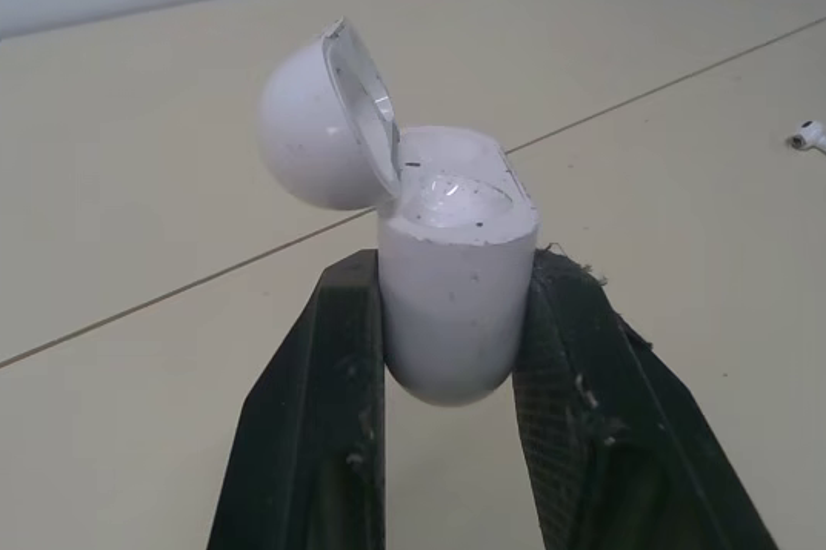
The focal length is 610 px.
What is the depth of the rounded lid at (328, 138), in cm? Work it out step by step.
Real span ≈ 2.0 cm
Endpoints: (306, 47), (346, 208)
Span in pixels = √((346 − 306)² + (208 − 47)²) = 166 px
Distance from the camera = focal length × real span ÷ span in pixels = 610 × 2.0 ÷ 166 = 7.3 cm
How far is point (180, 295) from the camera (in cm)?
24.2
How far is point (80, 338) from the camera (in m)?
0.224
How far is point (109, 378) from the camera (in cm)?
20.9
